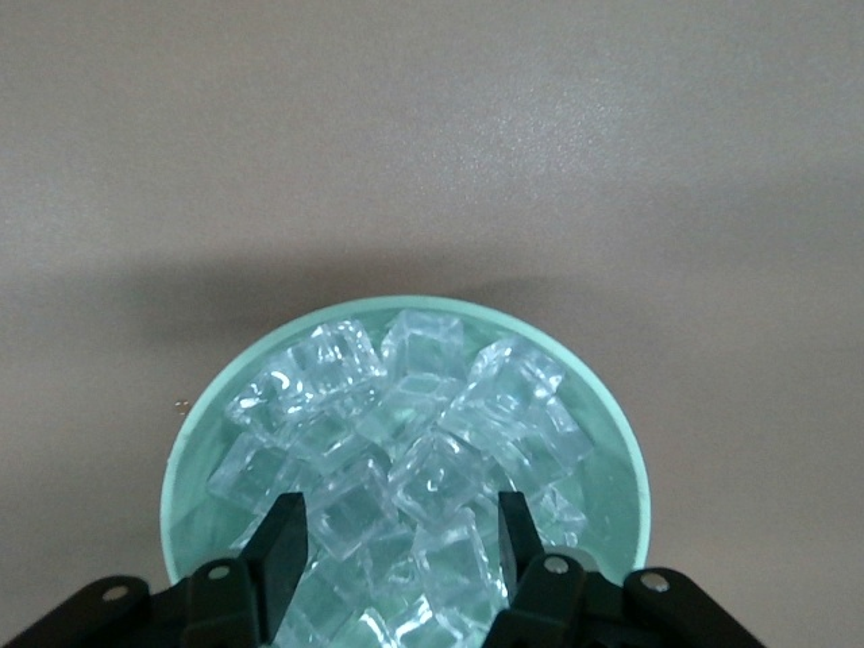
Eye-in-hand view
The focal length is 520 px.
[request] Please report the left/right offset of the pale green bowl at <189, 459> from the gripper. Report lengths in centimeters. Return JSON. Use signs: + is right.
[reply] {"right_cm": -6}
